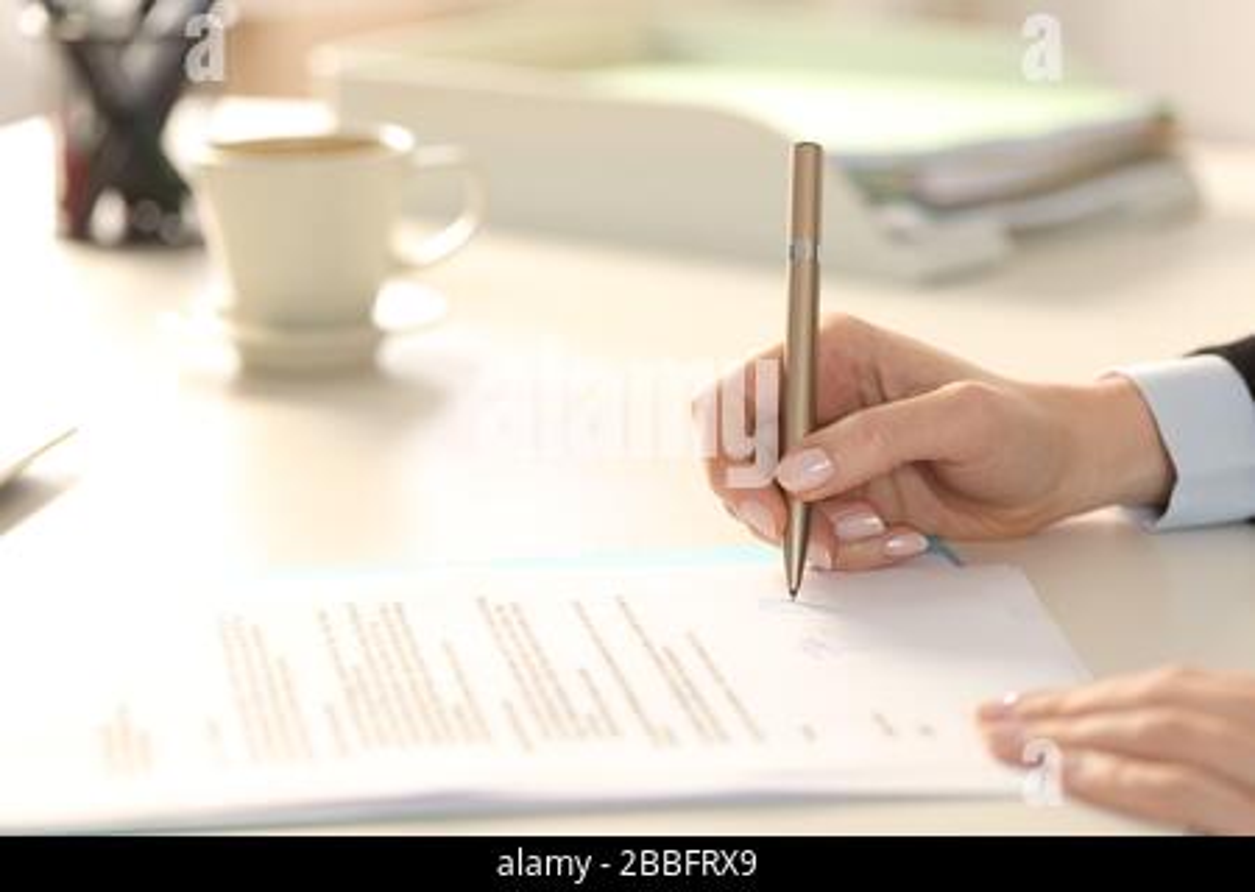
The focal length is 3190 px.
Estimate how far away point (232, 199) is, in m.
1.256
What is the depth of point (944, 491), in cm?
106.3
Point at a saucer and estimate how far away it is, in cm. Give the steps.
Position in the image: (322, 338)
Edge pixels: (179, 327), (444, 313)
Size in pixels = √((444 - 179)² + (327 - 313)²) = 265 px
True size ≈ 10.5 cm
Distance from the camera = focal length · true size / size in pixels = 3190 · 10.5 / 265 = 126.4 cm
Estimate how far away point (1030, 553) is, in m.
1.055
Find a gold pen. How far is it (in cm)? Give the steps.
Position in the image: (804, 333)
Edge pixels: (793, 595), (810, 143)
Size in pixels = √((810 - 793)² + (595 - 143)²) = 452 px
True size ≈ 14.0 cm
Distance from the camera = focal length · true size / size in pixels = 3190 · 14.0 / 452 = 98.8 cm
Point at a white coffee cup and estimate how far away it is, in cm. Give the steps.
Position in the image: (322, 224)
Edge pixels: (213, 252), (481, 182)
Size in pixels = √((481 - 213)² + (252 - 182)²) = 277 px
True size ≈ 11.0 cm
Distance from the camera = focal length · true size / size in pixels = 3190 · 11.0 / 277 = 126.7 cm
